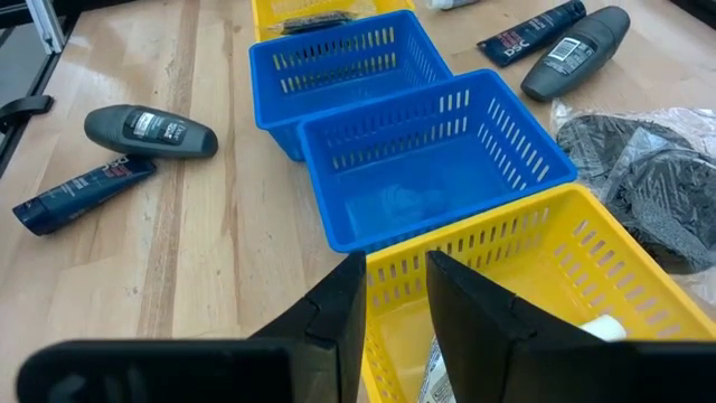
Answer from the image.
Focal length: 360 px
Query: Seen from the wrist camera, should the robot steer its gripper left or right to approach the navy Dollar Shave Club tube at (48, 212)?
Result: Left.
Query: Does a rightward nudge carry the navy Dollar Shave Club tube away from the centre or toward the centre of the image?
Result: Toward the centre.
